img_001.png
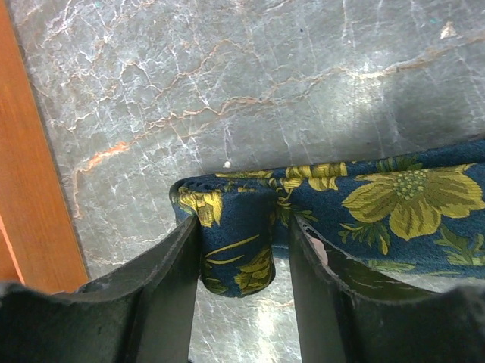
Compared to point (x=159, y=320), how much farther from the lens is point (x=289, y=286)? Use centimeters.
9.3 centimetres
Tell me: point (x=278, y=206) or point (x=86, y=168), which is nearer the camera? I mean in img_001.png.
Point (x=278, y=206)
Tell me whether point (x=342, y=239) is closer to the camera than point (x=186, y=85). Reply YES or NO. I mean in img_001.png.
YES
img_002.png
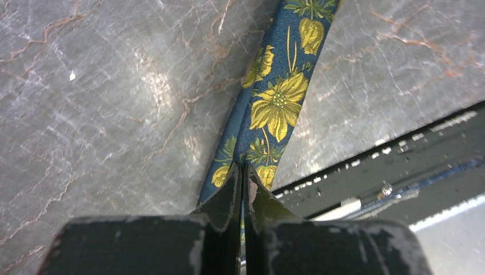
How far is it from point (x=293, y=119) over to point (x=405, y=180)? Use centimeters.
17.3 centimetres
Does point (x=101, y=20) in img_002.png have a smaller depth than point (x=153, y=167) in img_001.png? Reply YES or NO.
YES
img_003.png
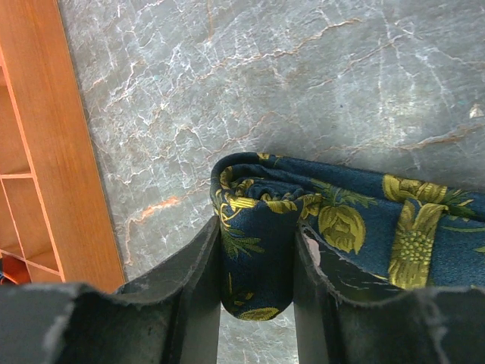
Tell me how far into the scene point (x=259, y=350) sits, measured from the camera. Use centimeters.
21.4 centimetres
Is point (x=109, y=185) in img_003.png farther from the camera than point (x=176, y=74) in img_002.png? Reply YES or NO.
YES
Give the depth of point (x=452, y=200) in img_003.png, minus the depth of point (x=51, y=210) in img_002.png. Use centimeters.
-10.0 centimetres
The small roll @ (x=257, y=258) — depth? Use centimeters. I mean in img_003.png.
11.3 centimetres
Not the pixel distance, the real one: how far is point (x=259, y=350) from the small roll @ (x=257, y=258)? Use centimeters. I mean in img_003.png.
13.2 centimetres
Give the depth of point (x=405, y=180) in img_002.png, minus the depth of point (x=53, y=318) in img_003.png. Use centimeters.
22.9 centimetres
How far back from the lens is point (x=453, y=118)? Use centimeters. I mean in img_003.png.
11.5 centimetres
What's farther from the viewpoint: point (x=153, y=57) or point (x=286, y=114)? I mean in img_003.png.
Point (x=153, y=57)
